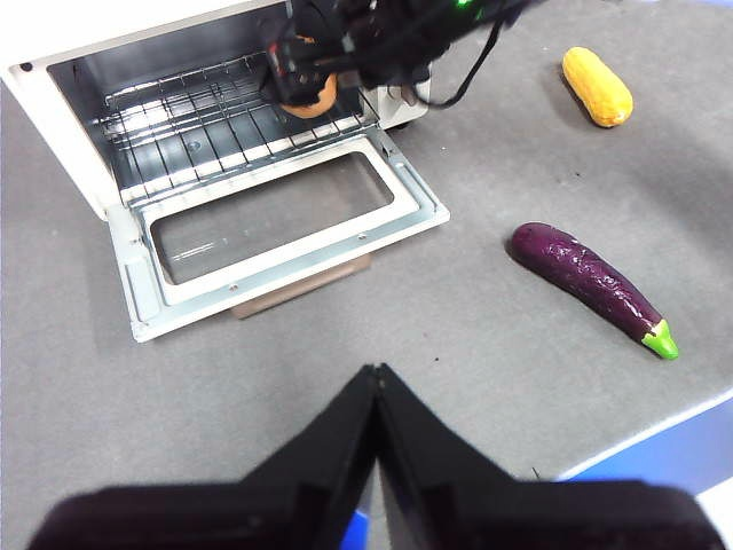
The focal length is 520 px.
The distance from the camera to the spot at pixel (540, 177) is 567 mm.
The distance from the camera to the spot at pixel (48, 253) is 526 mm.
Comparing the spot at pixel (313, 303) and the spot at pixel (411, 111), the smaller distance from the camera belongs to the spot at pixel (313, 303).
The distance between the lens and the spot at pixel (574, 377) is 436 mm.
